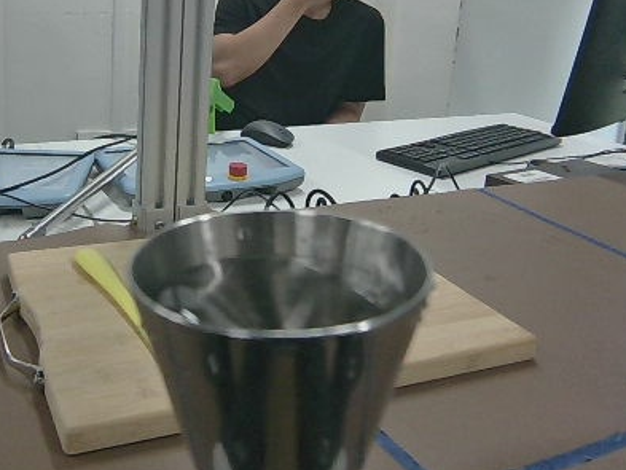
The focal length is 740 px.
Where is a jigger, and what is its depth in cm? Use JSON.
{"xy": [279, 359], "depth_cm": 9.7}
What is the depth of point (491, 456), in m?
0.415
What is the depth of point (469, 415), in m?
0.452
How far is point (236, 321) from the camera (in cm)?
13.9
